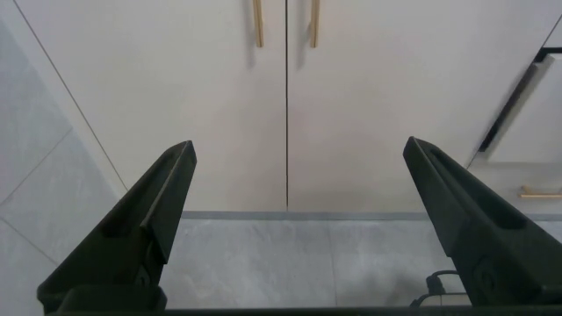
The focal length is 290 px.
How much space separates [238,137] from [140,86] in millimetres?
179

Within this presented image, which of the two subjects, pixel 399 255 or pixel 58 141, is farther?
pixel 399 255

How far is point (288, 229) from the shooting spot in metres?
0.759

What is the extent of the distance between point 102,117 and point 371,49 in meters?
0.456

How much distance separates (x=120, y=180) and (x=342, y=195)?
1.582 ft

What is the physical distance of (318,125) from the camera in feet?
1.659

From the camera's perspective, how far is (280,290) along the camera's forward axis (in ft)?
2.160

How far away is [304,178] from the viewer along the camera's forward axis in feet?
1.975

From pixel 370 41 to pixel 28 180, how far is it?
0.553 metres

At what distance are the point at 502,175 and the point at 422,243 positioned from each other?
9.85 inches

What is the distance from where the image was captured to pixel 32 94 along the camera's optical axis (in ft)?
1.440

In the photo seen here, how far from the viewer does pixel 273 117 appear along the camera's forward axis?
19.40 inches

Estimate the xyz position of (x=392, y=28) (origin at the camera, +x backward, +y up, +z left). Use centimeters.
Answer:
(-39.2, 18.0, -15.4)

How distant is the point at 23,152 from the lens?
0.426 meters

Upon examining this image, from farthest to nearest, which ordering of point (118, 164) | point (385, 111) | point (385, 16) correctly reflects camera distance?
point (118, 164) → point (385, 111) → point (385, 16)

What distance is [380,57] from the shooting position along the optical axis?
421mm

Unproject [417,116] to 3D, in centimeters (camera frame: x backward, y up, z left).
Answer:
(-49.5, 7.4, -23.8)

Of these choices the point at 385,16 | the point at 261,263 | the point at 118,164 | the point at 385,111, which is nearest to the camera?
the point at 385,16

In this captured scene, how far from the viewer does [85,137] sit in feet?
1.731

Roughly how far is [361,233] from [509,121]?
1.344 ft

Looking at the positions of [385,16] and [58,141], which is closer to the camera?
[385,16]

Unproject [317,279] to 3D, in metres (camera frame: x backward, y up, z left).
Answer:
(-0.674, -0.285, -0.088)

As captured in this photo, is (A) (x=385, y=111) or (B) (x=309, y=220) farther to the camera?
(B) (x=309, y=220)
